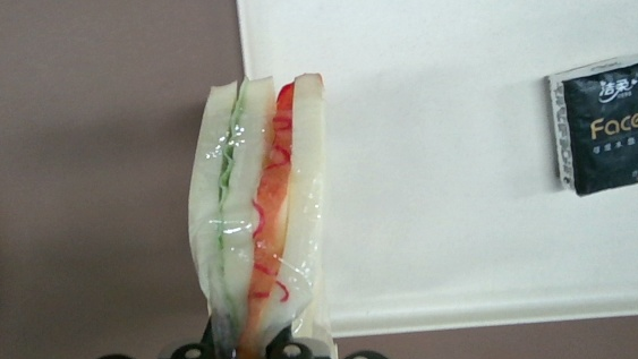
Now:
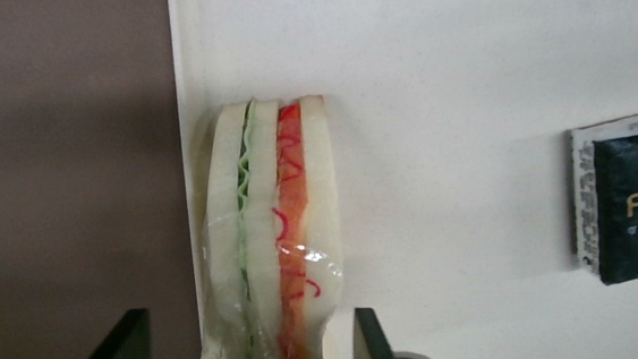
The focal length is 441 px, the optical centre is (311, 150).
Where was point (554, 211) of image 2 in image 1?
[539, 142]
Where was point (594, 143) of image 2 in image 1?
[563, 82]
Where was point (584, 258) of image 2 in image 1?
[564, 179]
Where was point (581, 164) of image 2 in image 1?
[557, 102]
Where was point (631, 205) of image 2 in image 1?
[594, 129]
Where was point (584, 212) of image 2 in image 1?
[561, 140]
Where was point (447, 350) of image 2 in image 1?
[457, 258]
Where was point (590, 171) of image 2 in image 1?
[563, 106]
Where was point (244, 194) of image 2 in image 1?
moved
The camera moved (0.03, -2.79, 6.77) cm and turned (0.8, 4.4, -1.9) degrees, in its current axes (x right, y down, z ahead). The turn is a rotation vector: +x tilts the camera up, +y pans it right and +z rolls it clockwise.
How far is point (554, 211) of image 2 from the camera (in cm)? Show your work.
Same point in image 1: (539, 142)
Lens distortion: small
With the camera's turn undone = (539, 142) rotated by (-0.8, -4.4, 1.9) degrees = (498, 155)
Disparity in x = 498 - 554 = -56 px
Pixels from centre = 498 - 311 = 187 px
Depth = (focal length · move right - pixels from centre · move ahead) / disparity = (441 · 0.03 - 187 · 6.77) / (-56) = (13.23 - 1265.99) / (-56) = -1252.76 / (-56) = 22.4 cm
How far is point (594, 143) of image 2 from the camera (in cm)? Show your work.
Same point in image 1: (563, 82)
Lens distortion: small
With the camera's turn undone = (563, 82) rotated by (-0.8, -4.4, 1.9) degrees = (521, 98)
Disparity in x = 521 - 594 = -73 px
Pixels from centre = 521 - 311 = 210 px
Depth = (focal length · move right - pixels from centre · move ahead) / disparity = (441 · 0.03 - 210 · 6.77) / (-73) = (13.23 - 1421.7) / (-73) = -1408.47 / (-73) = 19.3 cm
